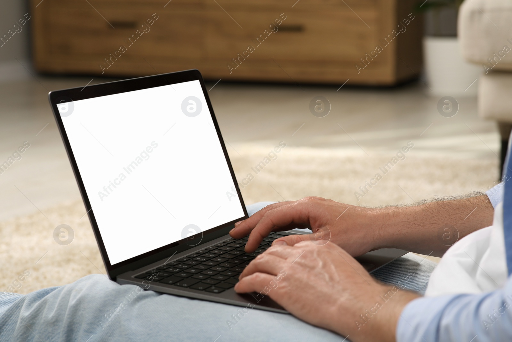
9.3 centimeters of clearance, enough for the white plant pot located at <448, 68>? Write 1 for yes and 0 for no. 0
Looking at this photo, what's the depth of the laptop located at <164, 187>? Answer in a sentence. The camera is 108.1 centimeters from the laptop located at <164, 187>.
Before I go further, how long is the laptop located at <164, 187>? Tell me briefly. Around 35.9 centimeters long.
